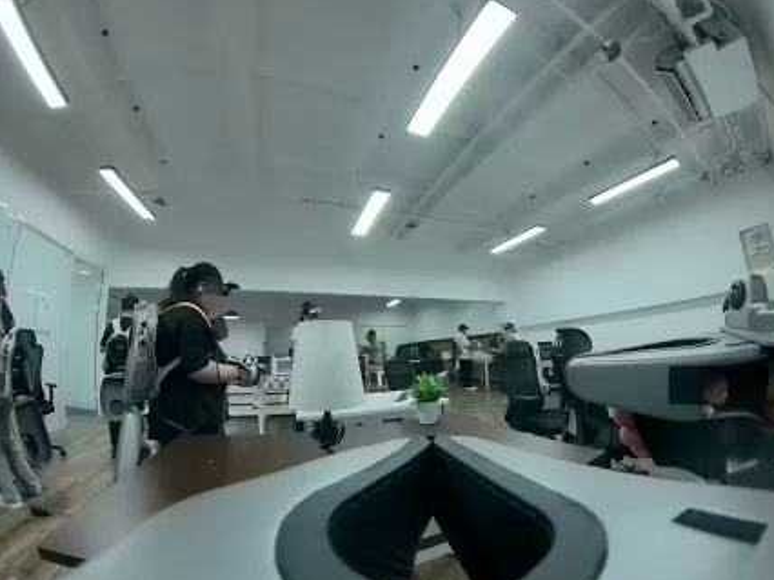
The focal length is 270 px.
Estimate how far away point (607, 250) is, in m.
4.315
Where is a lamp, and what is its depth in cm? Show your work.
Position in the image: (324, 379)
Edges: (291, 386), (362, 386)
Size in pixels = 362 - 291 = 71 px
True size ≈ 14.3 cm
Depth = focal length · true size / size in pixels = 270 · 14.3 / 71 = 54.4 cm
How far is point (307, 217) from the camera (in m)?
4.486
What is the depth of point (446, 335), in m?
5.778
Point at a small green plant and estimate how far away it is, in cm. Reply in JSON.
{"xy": [426, 391], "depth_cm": 112.1}
